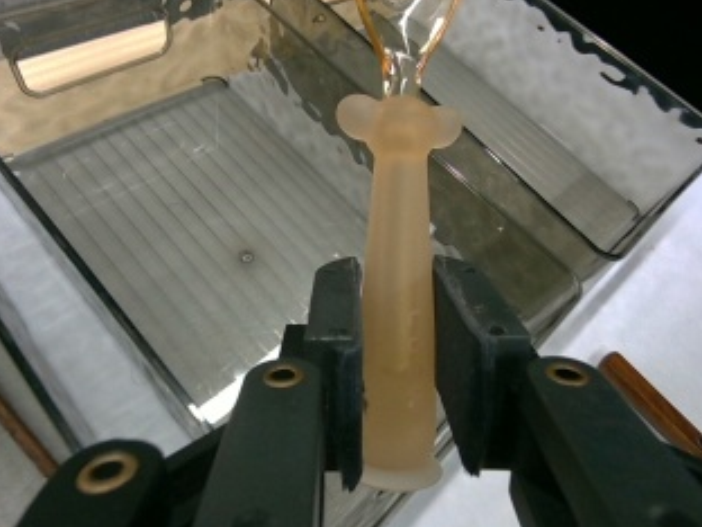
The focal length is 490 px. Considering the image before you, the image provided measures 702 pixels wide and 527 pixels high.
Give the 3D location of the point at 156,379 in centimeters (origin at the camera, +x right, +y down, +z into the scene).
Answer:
(-7.7, 4.6, 19.4)

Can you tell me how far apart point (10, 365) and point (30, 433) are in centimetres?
3.4

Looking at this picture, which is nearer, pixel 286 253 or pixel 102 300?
pixel 102 300

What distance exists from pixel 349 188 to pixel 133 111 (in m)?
0.142

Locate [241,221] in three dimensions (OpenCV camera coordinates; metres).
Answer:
(-0.061, -0.023, 0.275)

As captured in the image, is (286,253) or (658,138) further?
(658,138)

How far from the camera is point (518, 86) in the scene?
1.222 feet

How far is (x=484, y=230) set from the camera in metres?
0.230

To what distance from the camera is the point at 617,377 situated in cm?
26.5

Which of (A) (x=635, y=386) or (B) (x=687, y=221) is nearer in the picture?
(A) (x=635, y=386)

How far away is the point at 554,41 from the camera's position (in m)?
0.338

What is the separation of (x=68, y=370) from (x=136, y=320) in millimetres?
35

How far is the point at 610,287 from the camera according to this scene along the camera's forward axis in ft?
1.014

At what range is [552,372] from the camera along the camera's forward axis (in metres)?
0.070

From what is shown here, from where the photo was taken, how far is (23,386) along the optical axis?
20.8 cm

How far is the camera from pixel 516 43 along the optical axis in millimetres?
358

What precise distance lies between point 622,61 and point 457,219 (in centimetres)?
18.0

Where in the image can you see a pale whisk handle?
(397, 307)
